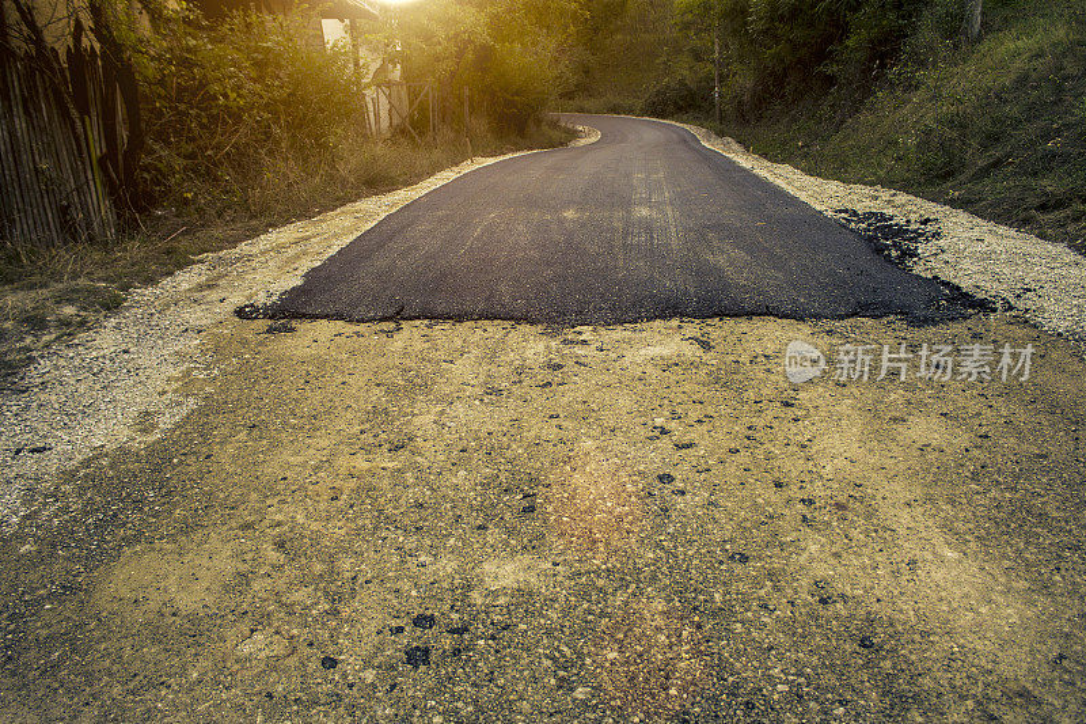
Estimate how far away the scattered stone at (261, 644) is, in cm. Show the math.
Endpoints: (236, 649), (292, 645)
Real size ≈ 18.2 cm
Size in pixels = √((292 - 236)² + (649 - 645)²) = 56 px
Focal length ≈ 620 px
Distance = focal length · real size / size in pixels = 620 · 18.2 / 56 = 201.5 cm
